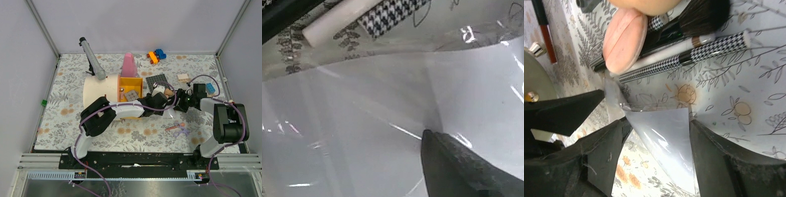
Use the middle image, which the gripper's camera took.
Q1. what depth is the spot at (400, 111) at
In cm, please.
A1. ~15.6 cm

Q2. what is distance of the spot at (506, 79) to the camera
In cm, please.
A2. ~16.1 cm

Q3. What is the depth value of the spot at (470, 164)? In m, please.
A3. ~0.113 m

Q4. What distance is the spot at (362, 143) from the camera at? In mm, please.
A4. ~154 mm

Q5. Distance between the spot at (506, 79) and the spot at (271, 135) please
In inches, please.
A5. ~3.4 in

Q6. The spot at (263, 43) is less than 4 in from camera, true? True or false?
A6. false

